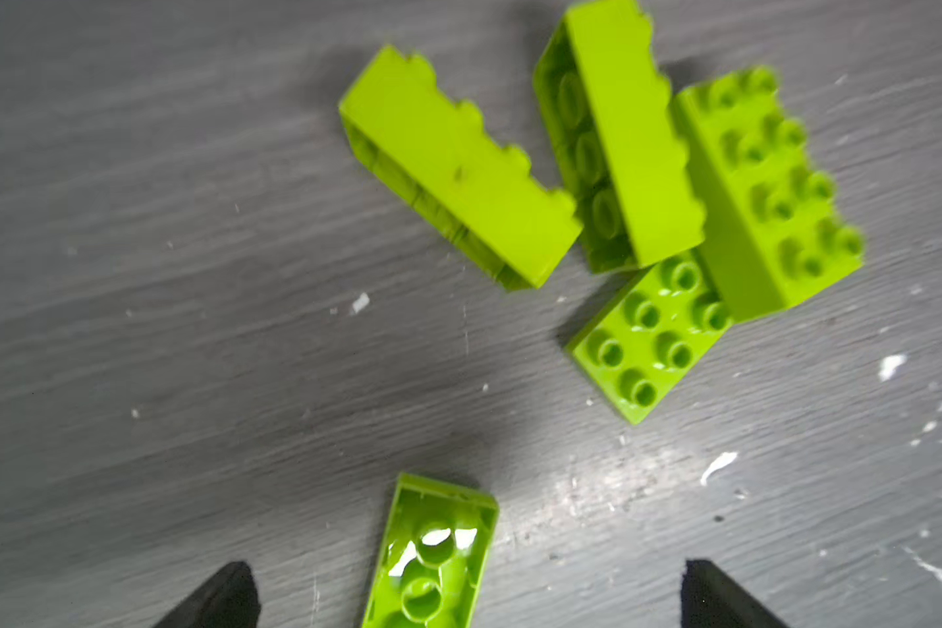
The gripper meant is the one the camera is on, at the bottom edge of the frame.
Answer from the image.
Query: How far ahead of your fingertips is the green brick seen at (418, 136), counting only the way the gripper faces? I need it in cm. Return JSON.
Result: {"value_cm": 5.6}
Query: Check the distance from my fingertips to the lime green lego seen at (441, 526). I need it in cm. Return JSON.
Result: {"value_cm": 4.0}
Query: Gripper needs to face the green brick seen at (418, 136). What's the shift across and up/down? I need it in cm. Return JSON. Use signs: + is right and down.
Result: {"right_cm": -0.9, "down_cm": -8.0}
